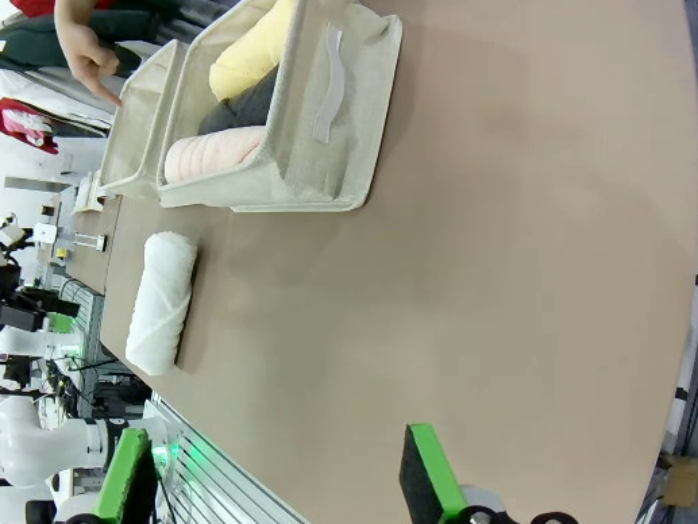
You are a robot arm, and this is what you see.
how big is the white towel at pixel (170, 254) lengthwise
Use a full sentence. Physically, the white towel at pixel (170, 254) is about 21.8 cm in length.
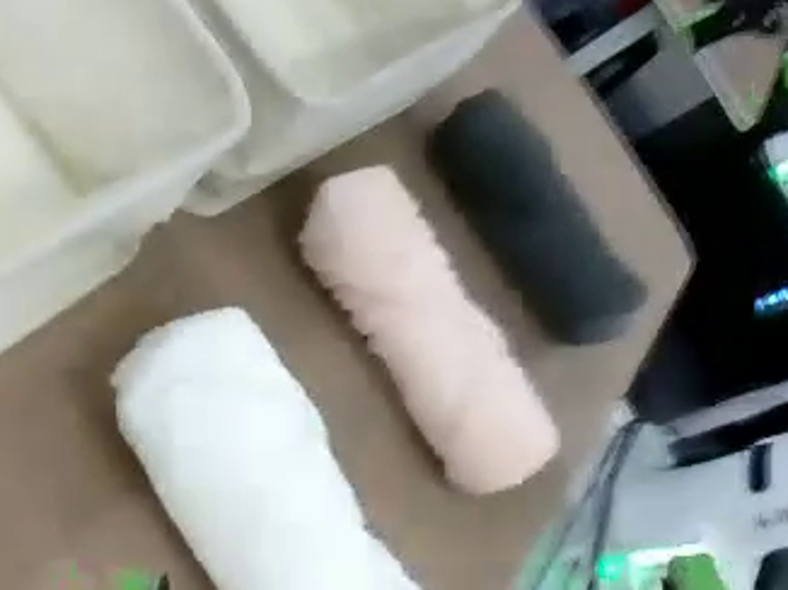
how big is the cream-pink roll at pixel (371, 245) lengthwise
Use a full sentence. Physically, the cream-pink roll at pixel (371, 245) is about 21.3 cm in length.
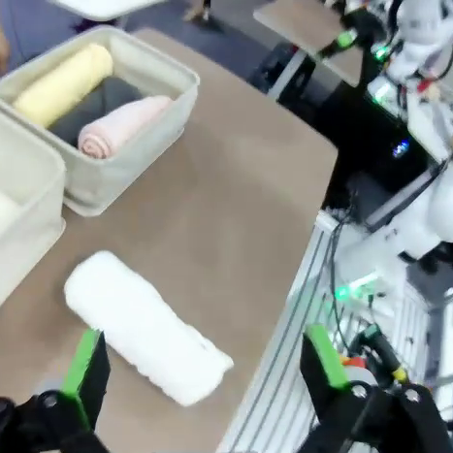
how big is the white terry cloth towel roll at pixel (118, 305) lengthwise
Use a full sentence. Physically, the white terry cloth towel roll at pixel (118, 305) is about 20.5 cm in length.
